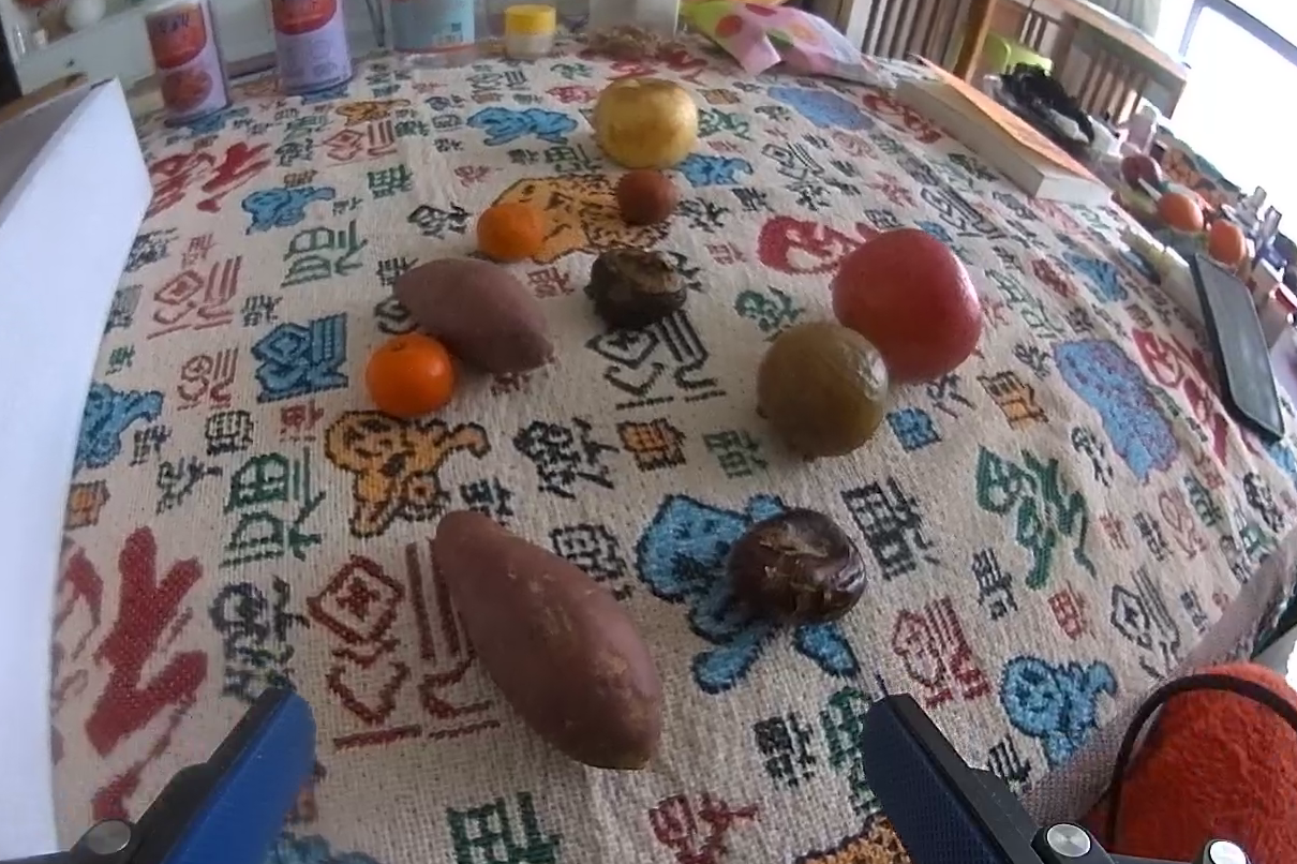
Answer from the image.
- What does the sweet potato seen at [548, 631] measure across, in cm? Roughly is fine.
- 4cm.
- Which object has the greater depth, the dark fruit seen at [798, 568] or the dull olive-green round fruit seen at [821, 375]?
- The dull olive-green round fruit.
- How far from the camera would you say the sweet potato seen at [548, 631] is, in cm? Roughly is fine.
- 16cm.
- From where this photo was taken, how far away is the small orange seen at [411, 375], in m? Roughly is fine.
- 0.23m.
